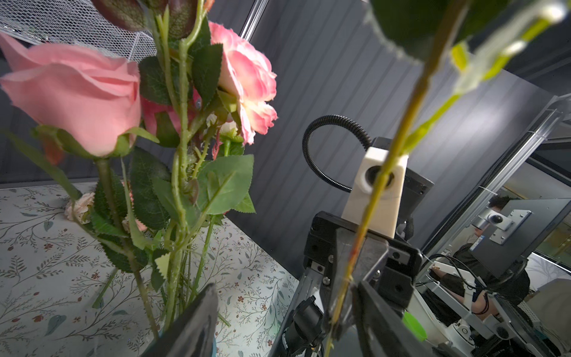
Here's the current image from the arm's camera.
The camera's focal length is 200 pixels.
(1) how much do we shift the wrist sideways to center the fingers on the peach rose at pixel x=74, y=88
Tell me briefly.
Solution: For the peach rose at pixel x=74, y=88: 10.2 cm left.
(2) What's the remaining forward stroke to the peach rose at pixel x=74, y=88? Answer in a sentence.
Solution: It's 4.6 cm.
(3) Looking through the wrist camera, do I go up or down to face the peach rose at pixel x=74, y=88 head-on? Answer in a sentence.
Solution: Go up.
